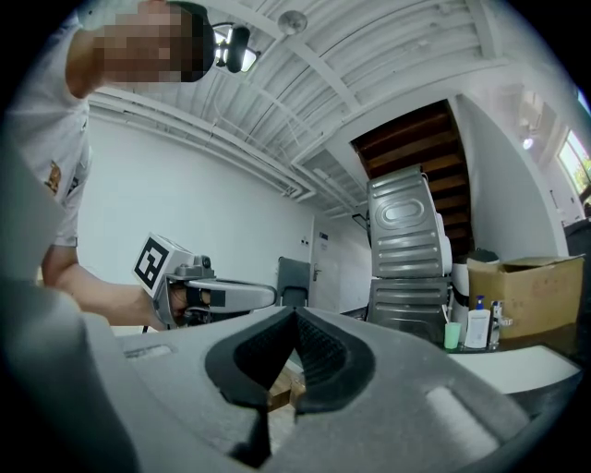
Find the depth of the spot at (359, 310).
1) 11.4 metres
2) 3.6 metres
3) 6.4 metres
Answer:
2) 3.6 metres
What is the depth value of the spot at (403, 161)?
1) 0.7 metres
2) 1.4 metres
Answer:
2) 1.4 metres
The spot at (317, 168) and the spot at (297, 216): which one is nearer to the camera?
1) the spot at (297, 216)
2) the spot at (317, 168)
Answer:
2) the spot at (317, 168)
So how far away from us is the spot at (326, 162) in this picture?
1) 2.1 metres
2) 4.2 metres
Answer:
1) 2.1 metres
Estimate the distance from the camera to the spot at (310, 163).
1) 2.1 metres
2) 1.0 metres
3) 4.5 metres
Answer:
1) 2.1 metres
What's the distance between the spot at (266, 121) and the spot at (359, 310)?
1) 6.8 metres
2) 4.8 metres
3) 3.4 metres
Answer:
2) 4.8 metres
